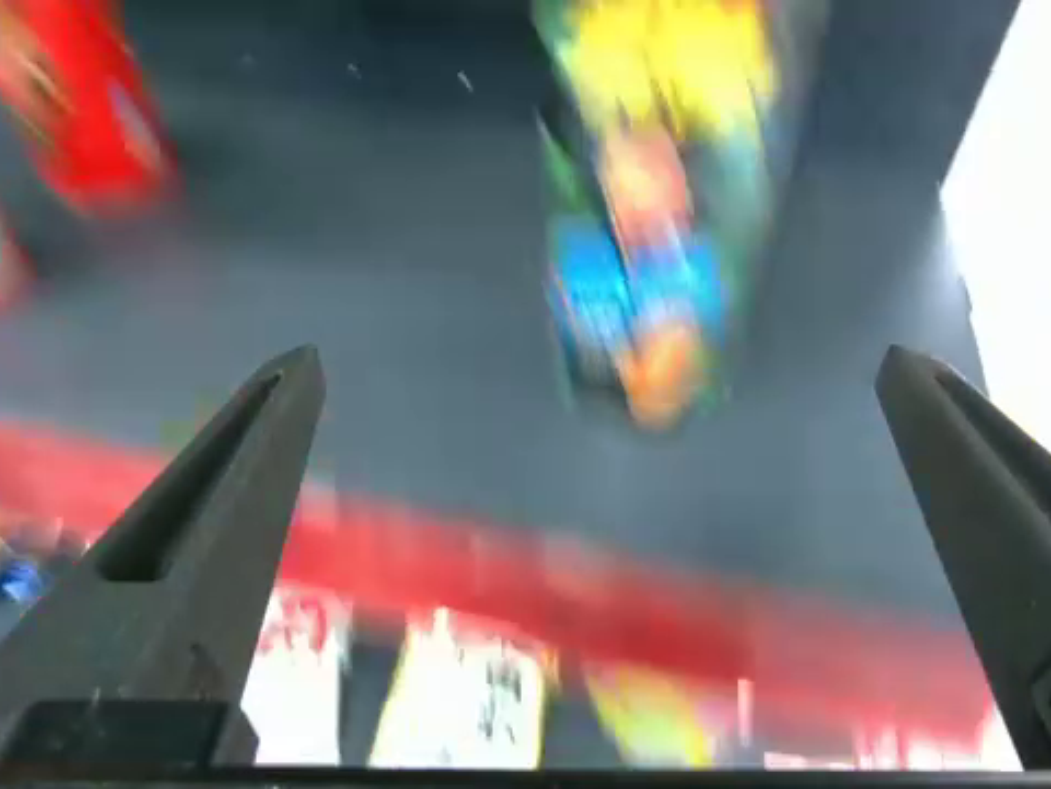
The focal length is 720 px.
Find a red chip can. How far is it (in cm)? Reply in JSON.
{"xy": [47, 44], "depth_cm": 33.3}
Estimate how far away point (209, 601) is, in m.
0.081
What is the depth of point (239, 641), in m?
0.090
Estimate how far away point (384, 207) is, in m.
0.405
